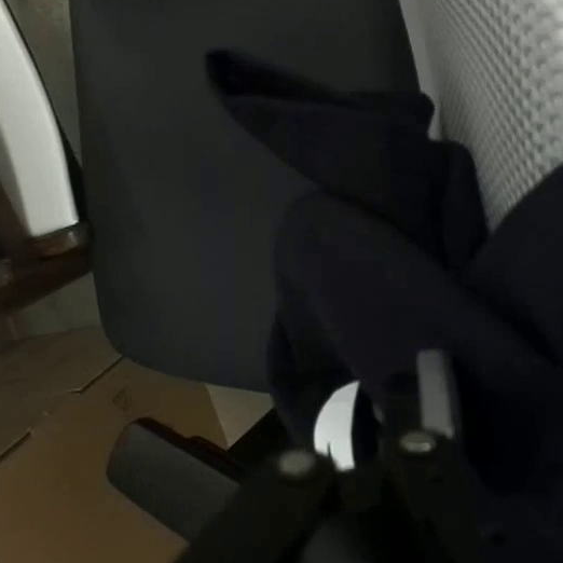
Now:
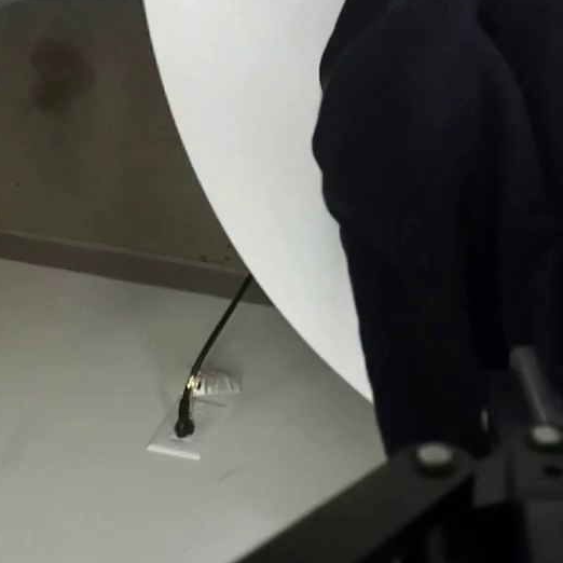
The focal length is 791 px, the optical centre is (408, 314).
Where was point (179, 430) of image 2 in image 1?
out of view
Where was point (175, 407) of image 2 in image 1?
out of view
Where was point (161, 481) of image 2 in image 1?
out of view
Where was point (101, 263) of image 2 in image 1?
out of view
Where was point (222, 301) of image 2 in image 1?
out of view
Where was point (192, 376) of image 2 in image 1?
out of view
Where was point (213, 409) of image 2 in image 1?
out of view
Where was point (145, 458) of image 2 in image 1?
out of view
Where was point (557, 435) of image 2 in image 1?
on the gripper
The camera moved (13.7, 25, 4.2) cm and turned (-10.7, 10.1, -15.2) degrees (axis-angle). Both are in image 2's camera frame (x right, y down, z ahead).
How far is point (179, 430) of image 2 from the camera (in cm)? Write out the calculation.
In image 1: out of view, so can't triangulate
Depth by eye: about 105.1 cm
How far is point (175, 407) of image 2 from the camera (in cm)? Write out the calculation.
In image 1: out of view, so can't triangulate
Depth by eye: about 110.2 cm
